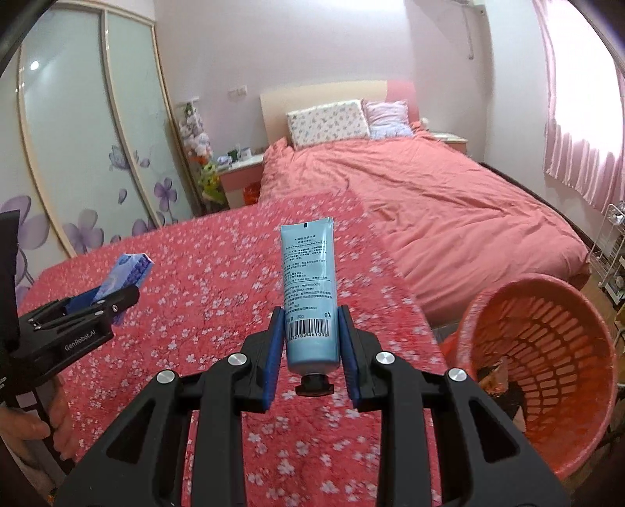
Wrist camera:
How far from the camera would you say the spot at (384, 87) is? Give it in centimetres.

Estimated at 180.1 centimetres.

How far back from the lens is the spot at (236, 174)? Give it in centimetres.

It's roughly 189.4 centimetres from the lens.

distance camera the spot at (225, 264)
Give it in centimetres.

That's 33.7 centimetres.

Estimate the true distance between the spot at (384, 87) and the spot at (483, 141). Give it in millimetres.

Just about 1528 millimetres.

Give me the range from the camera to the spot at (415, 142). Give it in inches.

Roughly 66.2 inches from the viewpoint.

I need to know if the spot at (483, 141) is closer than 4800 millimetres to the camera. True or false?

True

